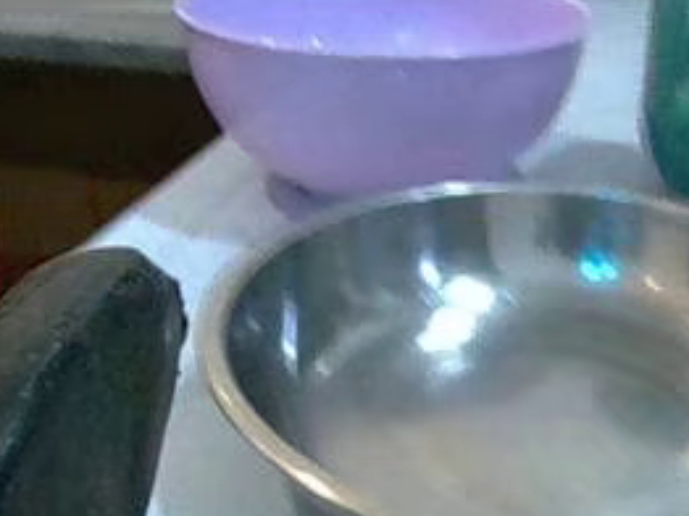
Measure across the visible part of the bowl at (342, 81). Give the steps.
True size ≈ 12.5 cm
Edge pixels: (198, 81), (569, 81)
Apparent size = 569 - 198 = 371 px
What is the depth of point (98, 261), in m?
0.091
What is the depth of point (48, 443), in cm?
7.0
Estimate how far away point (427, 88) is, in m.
0.313
